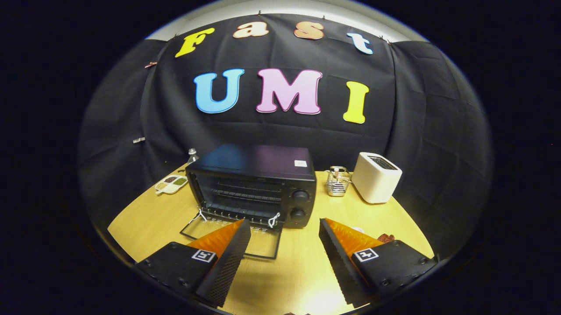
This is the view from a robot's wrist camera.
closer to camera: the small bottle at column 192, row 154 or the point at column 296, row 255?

point at column 296, row 255

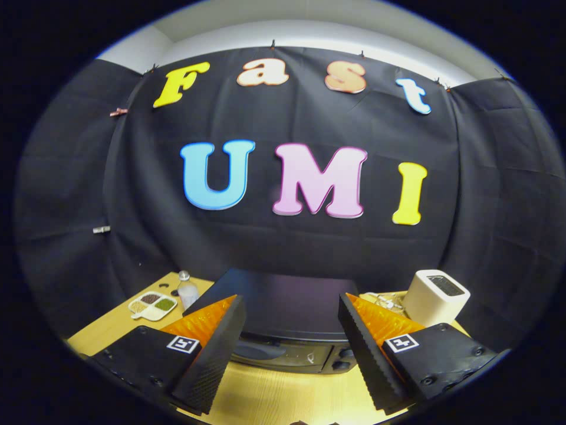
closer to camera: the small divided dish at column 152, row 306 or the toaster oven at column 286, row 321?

toaster oven

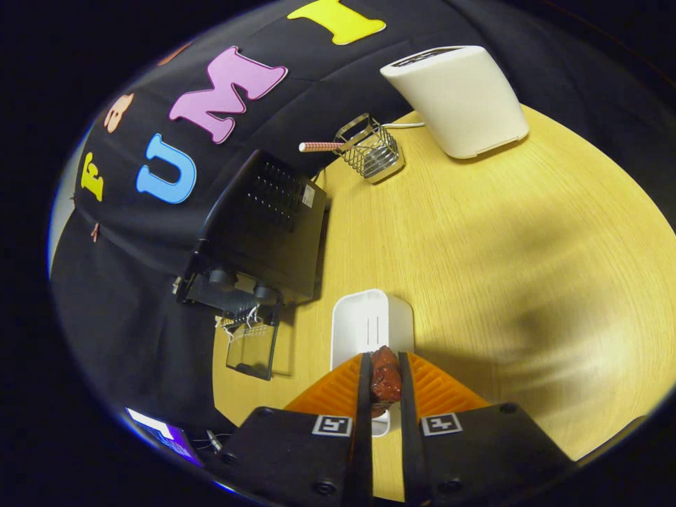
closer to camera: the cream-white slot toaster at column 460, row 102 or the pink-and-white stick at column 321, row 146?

cream-white slot toaster

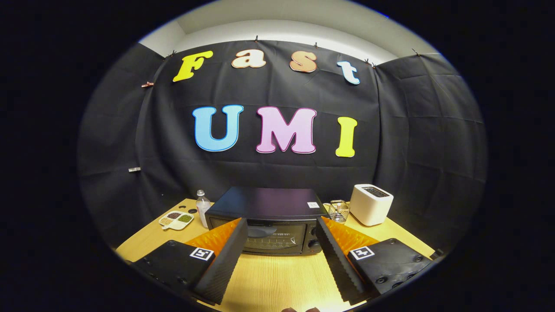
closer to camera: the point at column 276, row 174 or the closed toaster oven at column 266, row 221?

closed toaster oven at column 266, row 221

